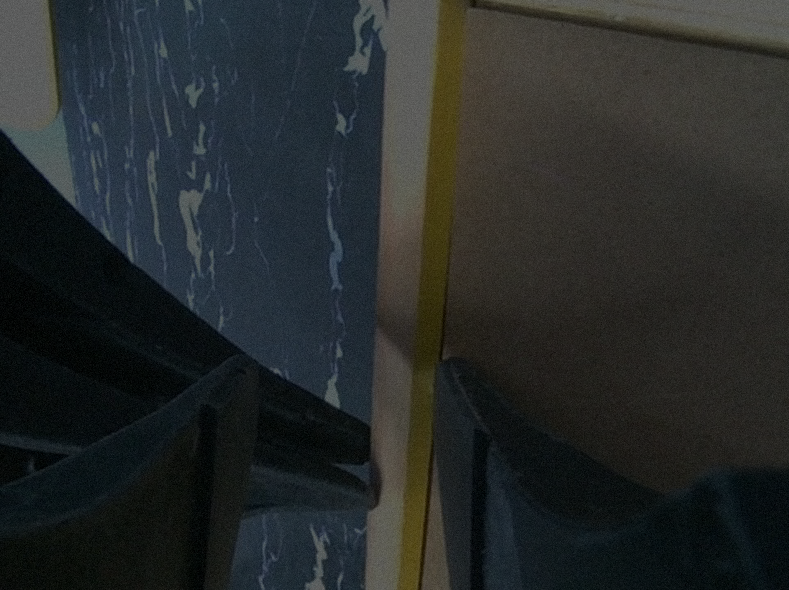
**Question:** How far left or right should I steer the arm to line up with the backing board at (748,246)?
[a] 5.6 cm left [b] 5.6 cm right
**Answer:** [b] 5.6 cm right

